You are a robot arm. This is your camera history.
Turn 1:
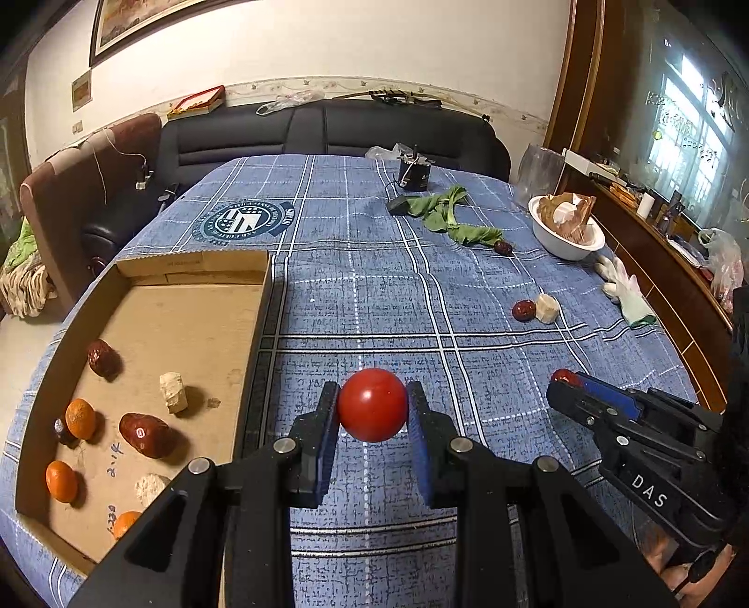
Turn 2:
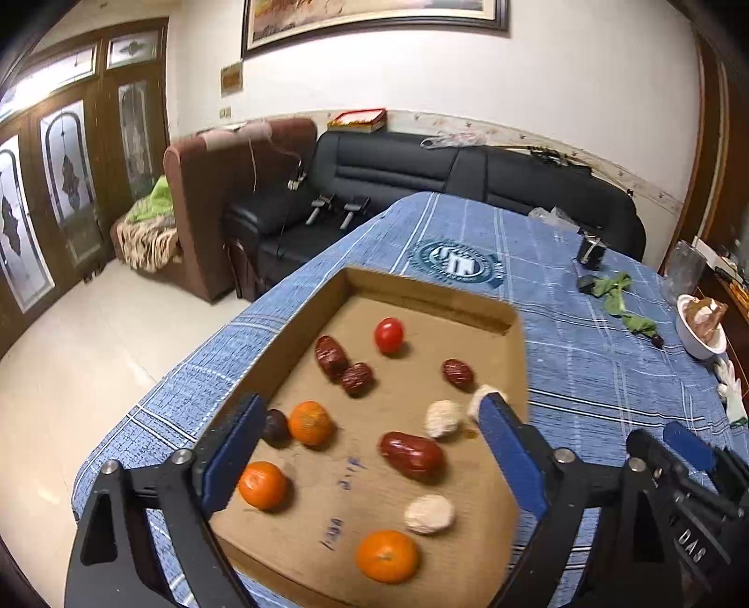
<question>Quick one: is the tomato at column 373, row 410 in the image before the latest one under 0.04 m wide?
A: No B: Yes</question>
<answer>B</answer>
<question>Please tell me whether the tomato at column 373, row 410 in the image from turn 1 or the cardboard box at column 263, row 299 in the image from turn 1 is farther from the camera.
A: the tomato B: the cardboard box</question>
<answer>B</answer>
